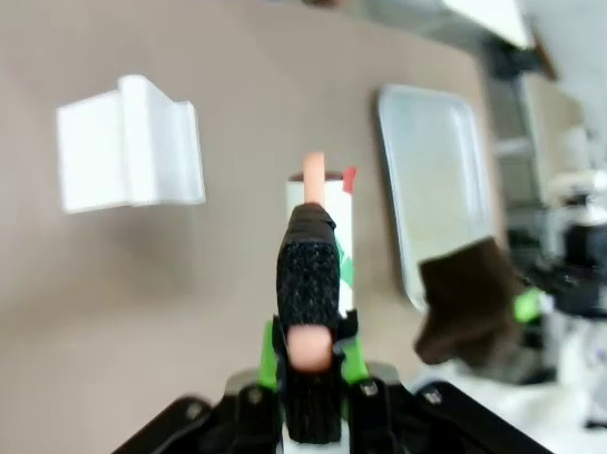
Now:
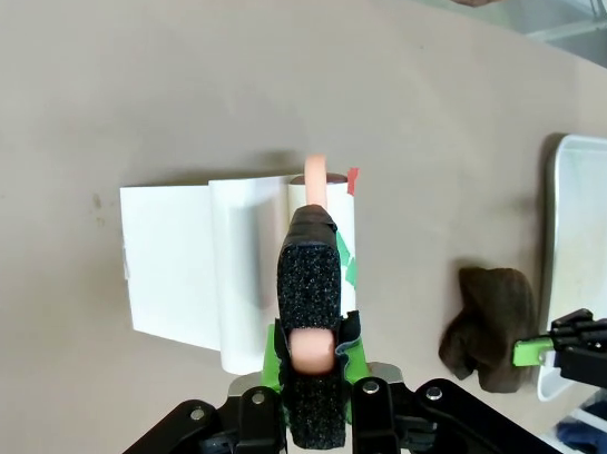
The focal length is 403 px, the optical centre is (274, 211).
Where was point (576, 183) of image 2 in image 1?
[412, 128]
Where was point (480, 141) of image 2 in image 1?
[313, 93]
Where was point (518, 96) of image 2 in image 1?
[344, 62]
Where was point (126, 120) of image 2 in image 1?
[64, 76]
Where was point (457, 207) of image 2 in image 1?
[300, 138]
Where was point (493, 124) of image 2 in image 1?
[324, 81]
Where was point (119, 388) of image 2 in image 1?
[57, 273]
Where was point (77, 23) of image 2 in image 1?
[34, 17]
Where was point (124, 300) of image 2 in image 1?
[61, 198]
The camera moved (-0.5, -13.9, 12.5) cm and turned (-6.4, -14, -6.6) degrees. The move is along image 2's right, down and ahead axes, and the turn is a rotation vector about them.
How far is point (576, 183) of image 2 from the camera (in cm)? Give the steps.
In image 1: (412, 128)
Lens distortion: too large to triangulate
Depth ≈ 44.6 cm
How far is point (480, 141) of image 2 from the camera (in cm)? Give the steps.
In image 1: (313, 93)
Lens distortion: too large to triangulate
Depth ≈ 37.1 cm
